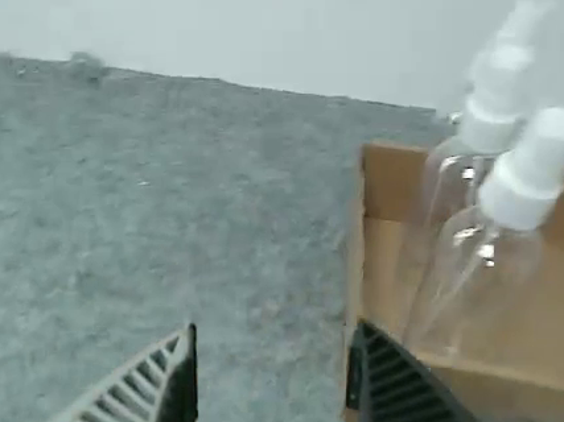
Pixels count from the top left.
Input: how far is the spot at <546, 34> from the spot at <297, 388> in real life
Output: That's roughly 0.366 meters.
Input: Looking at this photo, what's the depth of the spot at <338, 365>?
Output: Roughly 0.292 meters from the viewpoint.
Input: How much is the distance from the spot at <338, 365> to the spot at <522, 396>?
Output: Best guess: 0.083 meters.
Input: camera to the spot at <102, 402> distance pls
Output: Maybe 0.101 meters.
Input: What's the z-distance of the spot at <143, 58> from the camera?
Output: It's 0.542 meters away.
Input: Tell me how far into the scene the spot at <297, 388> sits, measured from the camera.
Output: Its depth is about 0.278 meters.
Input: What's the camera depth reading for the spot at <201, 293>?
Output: I'd estimate 0.324 meters.
